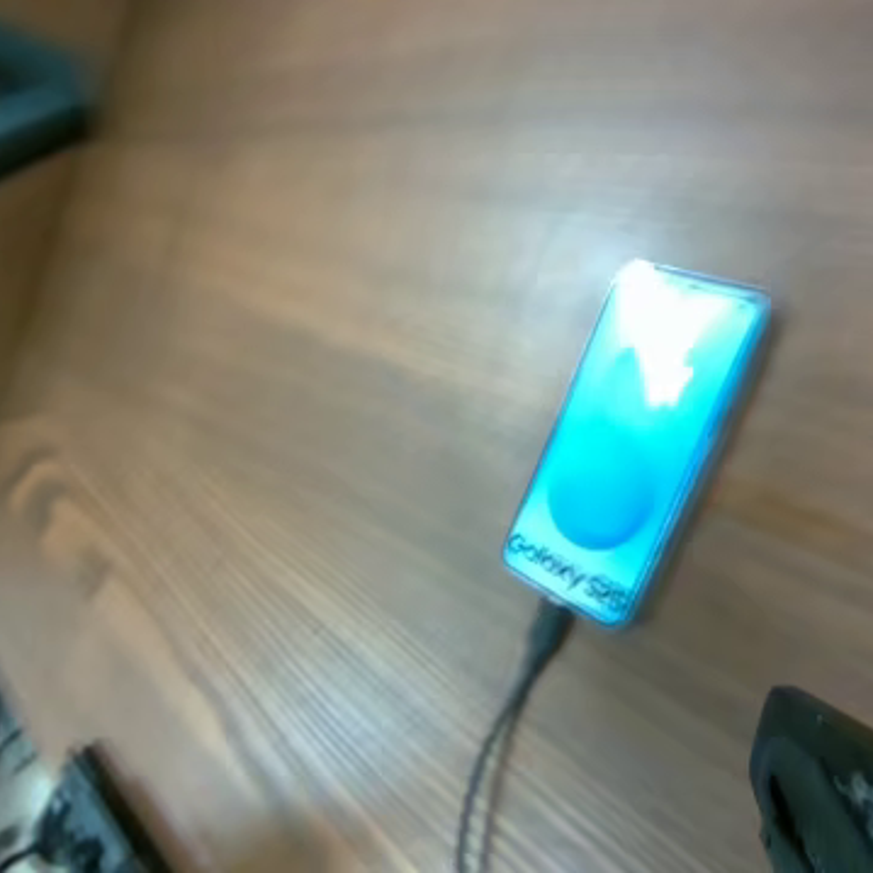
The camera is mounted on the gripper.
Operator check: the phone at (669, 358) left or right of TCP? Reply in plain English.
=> With respect to the fingers, the phone at (669, 358) is located on the right.
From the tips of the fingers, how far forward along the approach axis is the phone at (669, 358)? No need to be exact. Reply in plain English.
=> In the gripper's forward direction, the gap from the tips to the phone at (669, 358) measures 9 inches.
